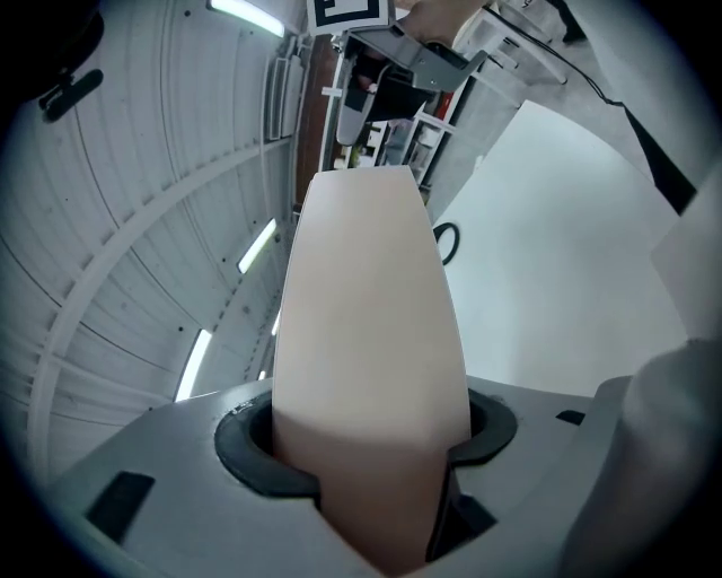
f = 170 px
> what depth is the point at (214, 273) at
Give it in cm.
203.2 centimetres.
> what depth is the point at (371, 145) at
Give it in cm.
226.8 centimetres.
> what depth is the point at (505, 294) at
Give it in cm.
29.0 centimetres.
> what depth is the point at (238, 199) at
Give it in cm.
211.2 centimetres.
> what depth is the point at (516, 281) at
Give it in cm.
27.0 centimetres.
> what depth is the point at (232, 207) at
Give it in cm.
204.5 centimetres.
